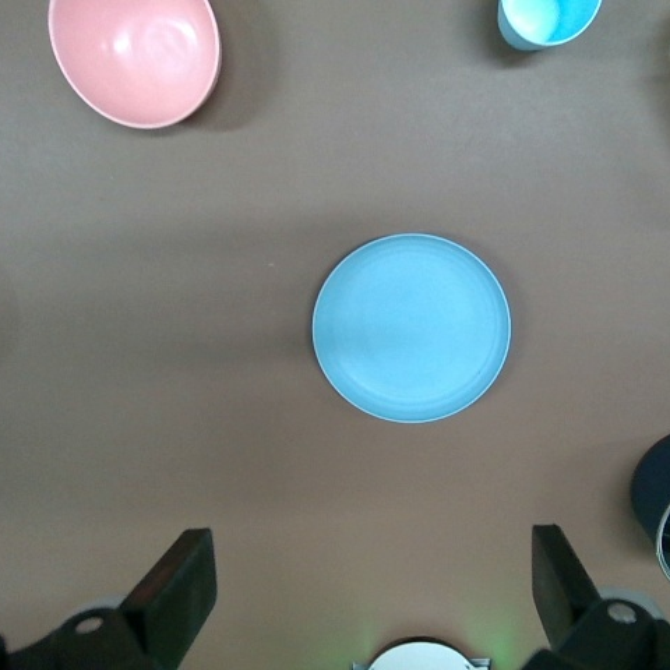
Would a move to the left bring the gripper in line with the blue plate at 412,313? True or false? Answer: false
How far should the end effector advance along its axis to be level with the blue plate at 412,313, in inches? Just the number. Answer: 15.8
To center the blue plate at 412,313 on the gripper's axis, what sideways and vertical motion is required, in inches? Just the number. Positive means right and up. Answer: (0.6, 1.5)
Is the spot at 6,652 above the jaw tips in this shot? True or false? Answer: false
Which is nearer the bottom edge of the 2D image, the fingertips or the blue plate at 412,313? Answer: the fingertips
